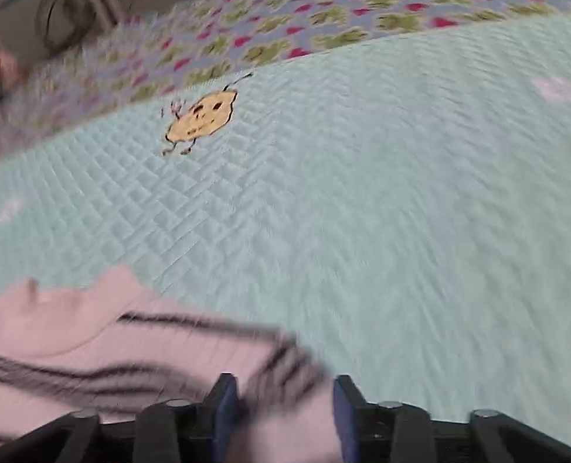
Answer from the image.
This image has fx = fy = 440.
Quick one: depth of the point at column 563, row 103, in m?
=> 0.279 meters
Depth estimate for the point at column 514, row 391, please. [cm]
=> 15.0 centimeters
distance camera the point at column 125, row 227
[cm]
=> 32.8 centimeters
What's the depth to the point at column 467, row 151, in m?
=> 0.269 meters
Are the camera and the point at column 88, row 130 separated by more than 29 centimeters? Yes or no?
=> yes
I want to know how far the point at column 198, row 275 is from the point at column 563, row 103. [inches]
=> 11.7 inches
